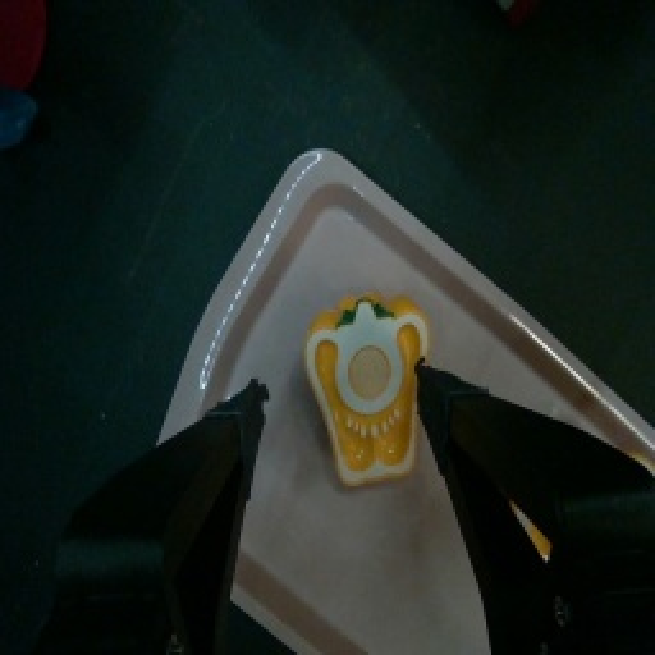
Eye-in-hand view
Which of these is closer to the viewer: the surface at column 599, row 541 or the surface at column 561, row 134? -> The surface at column 599, row 541.
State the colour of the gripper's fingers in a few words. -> Black
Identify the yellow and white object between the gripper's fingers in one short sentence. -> It looks like half of a toy bell pepper.
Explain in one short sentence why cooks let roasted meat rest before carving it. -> Resting helps the meat keep its juices when it is cut.
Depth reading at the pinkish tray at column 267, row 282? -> 6.9in.
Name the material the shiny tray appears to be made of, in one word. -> Plastic
